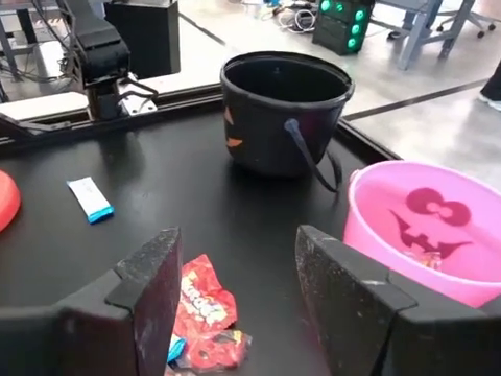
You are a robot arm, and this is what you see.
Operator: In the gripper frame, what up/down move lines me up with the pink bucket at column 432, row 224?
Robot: Down 10.7cm.
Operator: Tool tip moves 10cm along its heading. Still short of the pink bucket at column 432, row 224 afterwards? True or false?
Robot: True.
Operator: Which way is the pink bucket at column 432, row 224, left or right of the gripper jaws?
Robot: Right.
